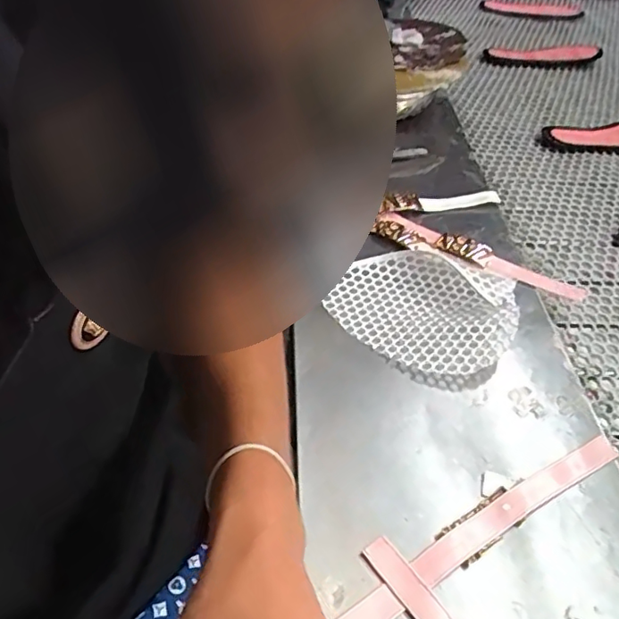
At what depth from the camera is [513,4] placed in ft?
4.051

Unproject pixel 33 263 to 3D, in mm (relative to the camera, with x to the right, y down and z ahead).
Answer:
(-78, -13, 159)

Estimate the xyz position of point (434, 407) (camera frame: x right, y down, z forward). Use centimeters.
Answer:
(10.5, 8.2, 47.2)

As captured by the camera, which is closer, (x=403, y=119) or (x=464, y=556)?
(x=464, y=556)

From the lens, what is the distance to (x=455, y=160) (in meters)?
0.754

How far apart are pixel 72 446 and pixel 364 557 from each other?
203mm

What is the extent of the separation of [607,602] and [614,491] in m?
0.081

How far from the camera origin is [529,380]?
0.483 metres

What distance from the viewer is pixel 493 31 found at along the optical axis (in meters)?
1.148

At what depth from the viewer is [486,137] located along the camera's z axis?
82.2cm

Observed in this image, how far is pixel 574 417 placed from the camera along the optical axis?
45.6 cm

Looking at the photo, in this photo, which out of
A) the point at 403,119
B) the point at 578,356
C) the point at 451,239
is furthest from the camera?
the point at 403,119

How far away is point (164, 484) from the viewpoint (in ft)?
1.593

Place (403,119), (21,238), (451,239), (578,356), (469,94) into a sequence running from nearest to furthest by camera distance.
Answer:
(21,238) → (578,356) → (451,239) → (403,119) → (469,94)

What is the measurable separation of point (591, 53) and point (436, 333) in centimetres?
80.0

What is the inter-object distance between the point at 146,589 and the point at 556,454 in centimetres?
33.3

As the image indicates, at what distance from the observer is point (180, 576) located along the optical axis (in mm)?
439

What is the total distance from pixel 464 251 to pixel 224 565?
1.505 feet

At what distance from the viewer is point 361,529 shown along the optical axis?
39.0 centimetres

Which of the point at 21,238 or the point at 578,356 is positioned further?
the point at 578,356

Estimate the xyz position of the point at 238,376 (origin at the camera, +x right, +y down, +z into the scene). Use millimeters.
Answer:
(-39, 37, 306)

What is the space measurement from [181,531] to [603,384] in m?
0.403
